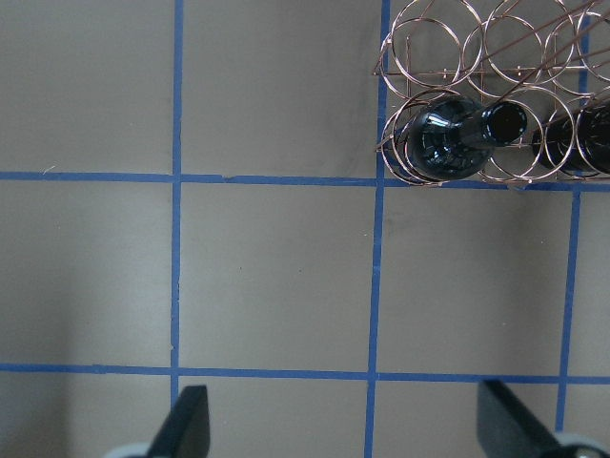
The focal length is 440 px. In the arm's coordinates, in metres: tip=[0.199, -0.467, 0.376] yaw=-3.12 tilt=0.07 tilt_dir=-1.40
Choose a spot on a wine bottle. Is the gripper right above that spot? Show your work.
Wine bottle: pixel (448, 142)
Spot straight below the gripper: (321, 270)
Error right in the image: about 0.098 m
Error up in the image: about 0.121 m
Image right, in the arm's axes = (cos(yaw), sin(yaw)) = (cos(-3.12), sin(-3.12)) = (-1.000, -0.022)
Image up, in the arm's axes = (-sin(yaw), cos(yaw)) = (0.022, -1.000)
Move = error right * image right + error up * image up = 0.098 * (-1.000, -0.022) + 0.121 * (0.022, -1.000) = (-0.095, -0.123) m
New position = tip + move = (0.199, -0.467) + (-0.095, -0.123) = (0.104, -0.590) m
Length of the move = sqrt((-0.095)^2 + (-0.123)^2) = 0.155 m
Lined up (within 0.02 m)? 0.155 >= 0.02, so no
